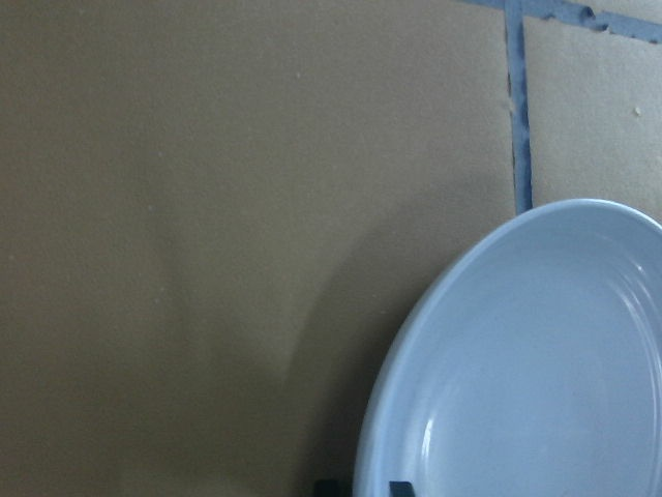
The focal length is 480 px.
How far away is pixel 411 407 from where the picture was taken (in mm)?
163

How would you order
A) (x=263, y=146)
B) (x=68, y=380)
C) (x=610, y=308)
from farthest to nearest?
(x=610, y=308) > (x=263, y=146) > (x=68, y=380)

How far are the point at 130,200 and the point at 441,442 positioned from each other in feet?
0.427

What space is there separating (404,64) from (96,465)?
15.9 centimetres

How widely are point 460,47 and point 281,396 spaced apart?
144mm

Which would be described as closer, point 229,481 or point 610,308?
point 229,481

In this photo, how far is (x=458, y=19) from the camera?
0.184 metres

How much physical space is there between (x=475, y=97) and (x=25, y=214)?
157 millimetres

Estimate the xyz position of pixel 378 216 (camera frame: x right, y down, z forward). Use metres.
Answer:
(0.016, -0.012, 0.167)

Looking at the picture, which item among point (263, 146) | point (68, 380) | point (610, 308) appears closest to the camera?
point (68, 380)

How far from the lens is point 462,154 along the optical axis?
18.4cm

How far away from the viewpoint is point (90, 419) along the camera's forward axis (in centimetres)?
12.8

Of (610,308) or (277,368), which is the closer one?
(277,368)

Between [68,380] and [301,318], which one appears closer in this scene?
[68,380]

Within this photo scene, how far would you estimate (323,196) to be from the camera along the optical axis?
0.158m

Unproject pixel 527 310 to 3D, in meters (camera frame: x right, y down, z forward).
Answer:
(0.077, 0.023, 0.189)

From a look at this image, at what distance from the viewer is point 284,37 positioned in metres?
0.153

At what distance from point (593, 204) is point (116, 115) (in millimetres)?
164

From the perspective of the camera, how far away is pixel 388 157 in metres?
0.169

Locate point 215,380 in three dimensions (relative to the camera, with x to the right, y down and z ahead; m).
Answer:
(-0.034, 0.038, 0.142)

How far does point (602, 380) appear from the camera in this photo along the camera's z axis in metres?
0.209

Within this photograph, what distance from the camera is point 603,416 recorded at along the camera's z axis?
0.686 ft

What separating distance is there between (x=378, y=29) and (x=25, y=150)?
11.7cm
